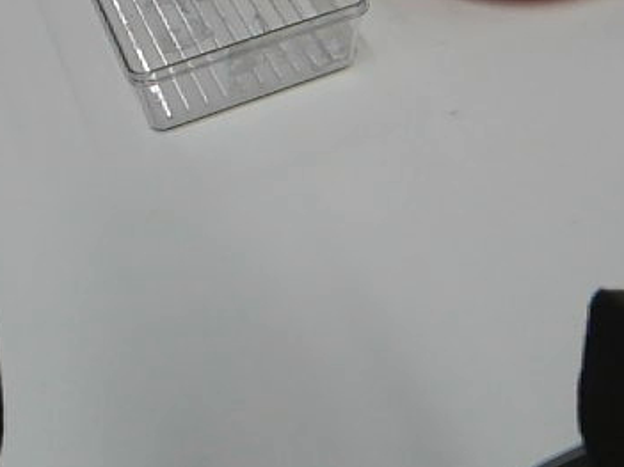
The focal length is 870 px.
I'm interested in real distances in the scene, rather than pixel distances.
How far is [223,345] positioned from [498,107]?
198mm

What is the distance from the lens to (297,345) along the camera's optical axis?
0.39m

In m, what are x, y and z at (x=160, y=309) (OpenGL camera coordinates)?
(-0.068, -0.034, -0.403)

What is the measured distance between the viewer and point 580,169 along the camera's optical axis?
1.465 feet

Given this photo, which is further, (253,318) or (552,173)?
(552,173)

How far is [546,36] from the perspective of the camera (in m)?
0.50

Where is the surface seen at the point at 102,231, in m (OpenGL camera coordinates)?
(-0.102, 0.001, -0.427)

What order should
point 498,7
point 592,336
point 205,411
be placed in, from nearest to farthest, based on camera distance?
point 592,336
point 205,411
point 498,7

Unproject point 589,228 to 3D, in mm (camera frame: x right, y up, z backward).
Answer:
(132, 3, -427)

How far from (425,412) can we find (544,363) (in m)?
0.06

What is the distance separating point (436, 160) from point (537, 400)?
131 mm

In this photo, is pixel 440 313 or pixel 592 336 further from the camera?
pixel 440 313

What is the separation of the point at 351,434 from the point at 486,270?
0.330 feet

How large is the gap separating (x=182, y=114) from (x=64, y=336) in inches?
5.21

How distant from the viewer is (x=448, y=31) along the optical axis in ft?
1.66

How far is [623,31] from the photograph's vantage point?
0.50 meters

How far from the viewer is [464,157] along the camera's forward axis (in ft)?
1.48

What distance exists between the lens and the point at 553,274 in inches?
16.23

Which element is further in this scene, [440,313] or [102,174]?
[102,174]

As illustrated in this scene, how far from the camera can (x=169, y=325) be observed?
39.9 cm

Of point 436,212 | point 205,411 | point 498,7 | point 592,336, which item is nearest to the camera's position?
point 592,336

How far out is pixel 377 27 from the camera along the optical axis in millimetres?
507

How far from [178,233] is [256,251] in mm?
40
